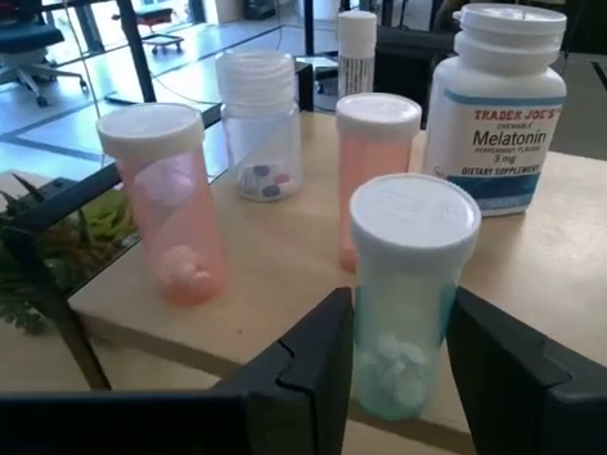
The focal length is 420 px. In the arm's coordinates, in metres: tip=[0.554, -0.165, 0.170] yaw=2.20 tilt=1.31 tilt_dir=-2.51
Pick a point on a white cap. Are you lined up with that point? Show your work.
White cap: pixel (414, 212)
Going straight down, the gripper lands at: (407, 304)
Offset right in the image ~ -0.001 m
Offset up in the image ~ -0.006 m (measured parallel to the ground, though from here the point appears above the landing spot)
Image right, in the arm's axes = (cos(yaw), sin(yaw)) = (cos(2.20), sin(2.20)) = (-0.589, 0.808)
Image up, in the arm's axes = (-sin(yaw), cos(yaw)) = (-0.808, -0.589)
Move = offset right * image right + offset up * image up = -0.001 * (-0.589, 0.808) + (-0.006) * (-0.808, -0.589) = (0.005, 0.003) m
Goal = tip + move = (0.554, -0.165) + (0.005, 0.003) = (0.559, -0.162) m
Distance to move = sqrt(0.005**2 + 0.003**2) = 0.006 m
Lined up (within 0.02 m)? 0.006 < 0.02, so yes
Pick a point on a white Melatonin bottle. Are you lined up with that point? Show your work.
White Melatonin bottle: pixel (499, 109)
Going straight down, the gripper lands at: (407, 304)
Offset right in the image ~ 0.040 m
Offset up in the image ~ 0.079 m
Image right, in the arm's axes = (cos(yaw), sin(yaw)) = (cos(2.20), sin(2.20)) = (-0.589, 0.808)
Image up, in the arm's axes = (-sin(yaw), cos(yaw)) = (-0.808, -0.589)
Move = offset right * image right + offset up * image up = 0.040 * (-0.589, 0.808) + 0.079 * (-0.808, -0.589) = (-0.087, -0.014) m
Goal = tip + move = (0.554, -0.165) + (-0.087, -0.014) = (0.467, -0.179) m
Distance to move = sqrt((-0.087)**2 + (-0.014)**2) = 0.088 m
Lined up (within 0.02 m)? 0.088 >= 0.02, so no
